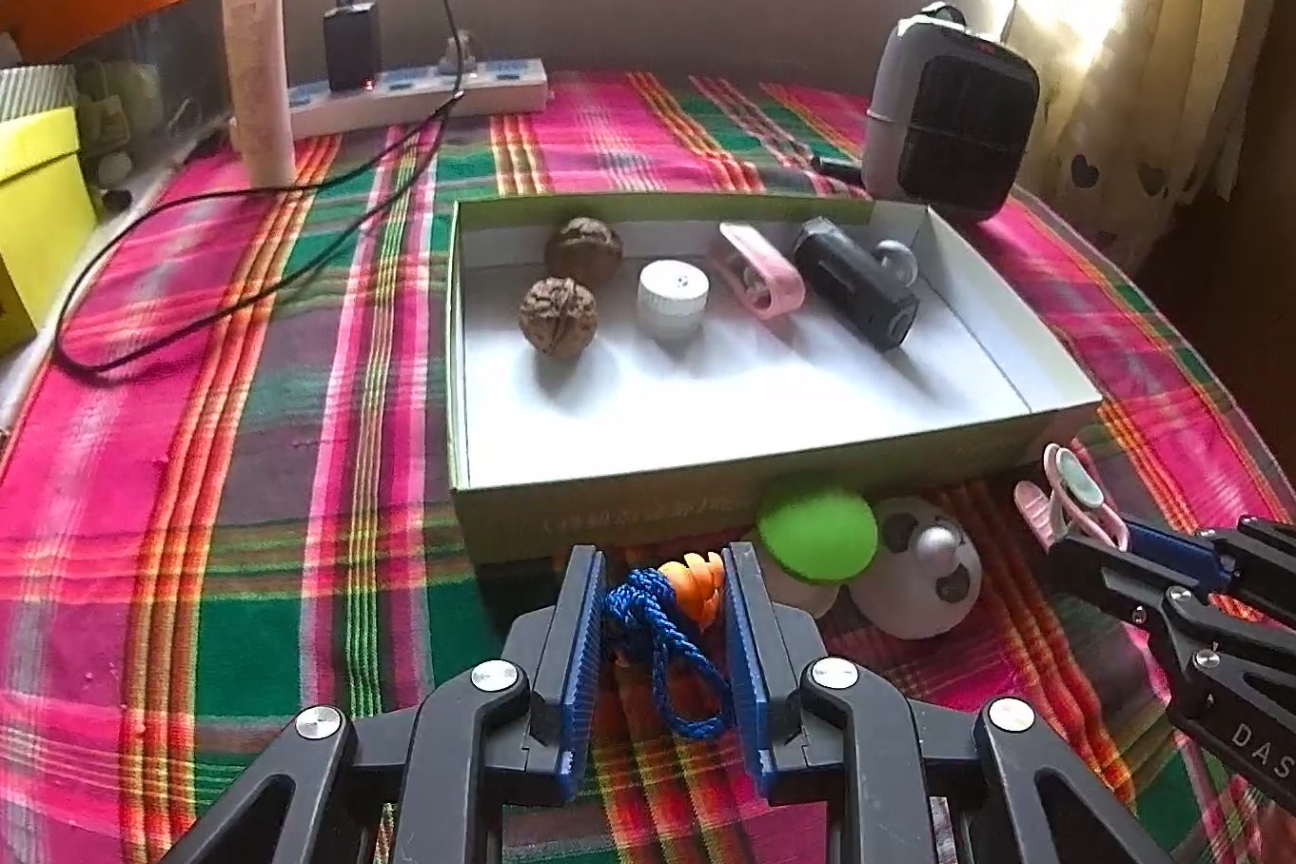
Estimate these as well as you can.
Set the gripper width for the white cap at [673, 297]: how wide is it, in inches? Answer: 1.1 in
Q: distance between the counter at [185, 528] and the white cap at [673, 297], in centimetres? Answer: 19.5 cm
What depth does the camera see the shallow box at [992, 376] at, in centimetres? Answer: 24.6 cm
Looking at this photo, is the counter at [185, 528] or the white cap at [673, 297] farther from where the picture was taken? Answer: the white cap
